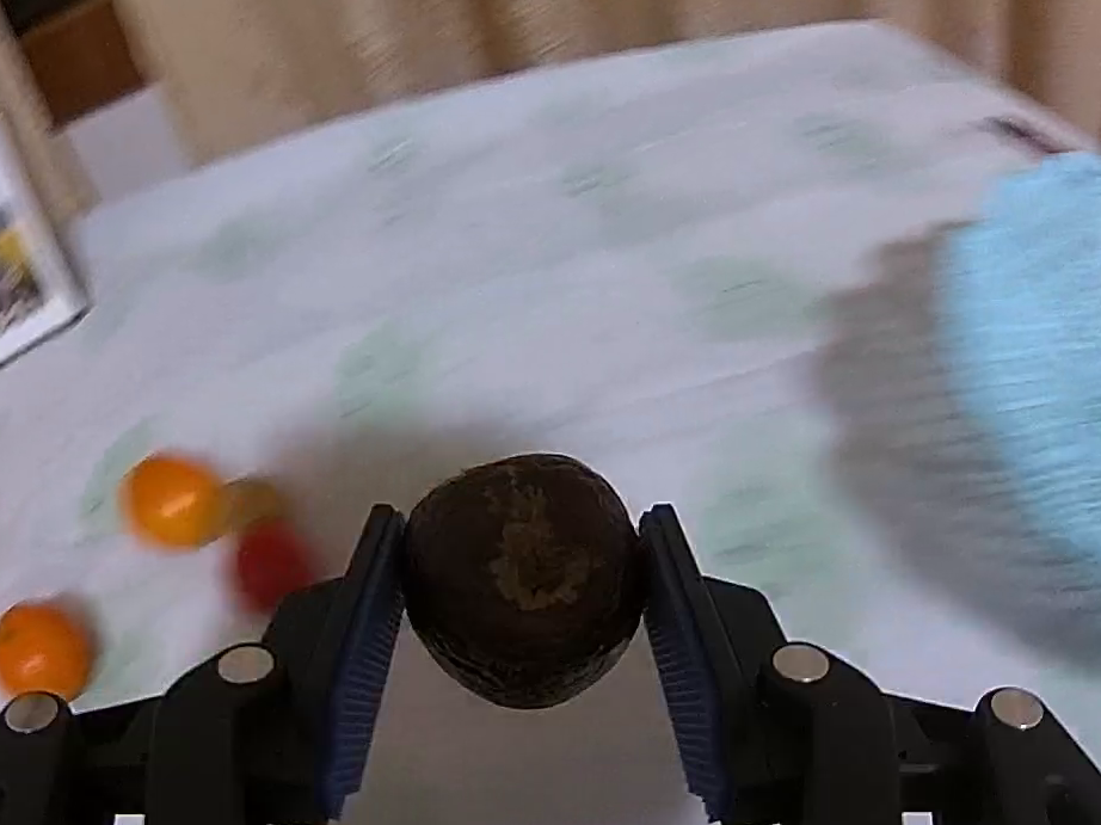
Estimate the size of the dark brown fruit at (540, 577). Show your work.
Actual span ≈ 3.7 cm
Edges: (410, 621), (636, 546)
Span in the image = sqrt((636 - 410)^2 + (621 - 546)^2) = 238 px
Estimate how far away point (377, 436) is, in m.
0.27
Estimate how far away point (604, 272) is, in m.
0.31
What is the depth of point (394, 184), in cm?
42.8
